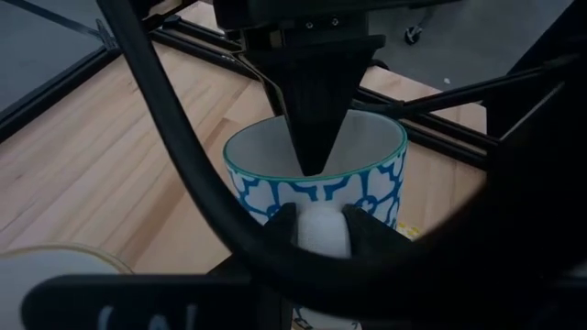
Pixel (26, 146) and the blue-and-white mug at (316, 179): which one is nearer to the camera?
blue-and-white mug at (316, 179)
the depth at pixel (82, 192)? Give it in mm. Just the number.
387
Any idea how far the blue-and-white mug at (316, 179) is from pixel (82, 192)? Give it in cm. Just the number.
41.0
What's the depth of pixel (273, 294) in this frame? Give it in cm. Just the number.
5.4
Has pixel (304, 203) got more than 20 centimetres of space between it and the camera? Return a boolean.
false
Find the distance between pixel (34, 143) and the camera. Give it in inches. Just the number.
16.5
